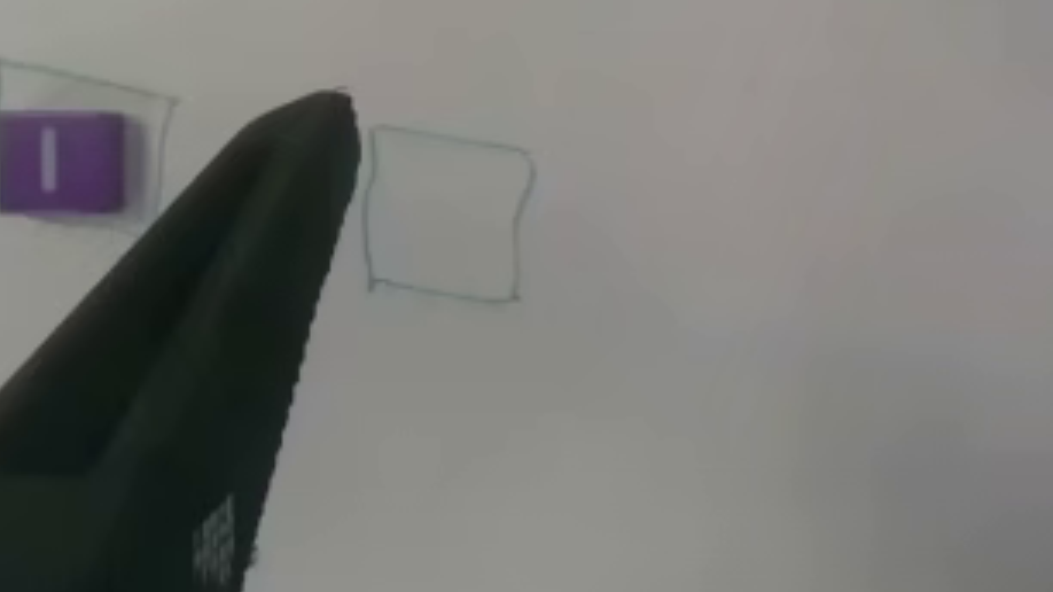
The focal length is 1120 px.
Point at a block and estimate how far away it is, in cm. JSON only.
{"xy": [56, 146], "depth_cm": 31.6}
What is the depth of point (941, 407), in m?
0.355
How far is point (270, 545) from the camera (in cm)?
34.3
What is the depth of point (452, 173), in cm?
34.1
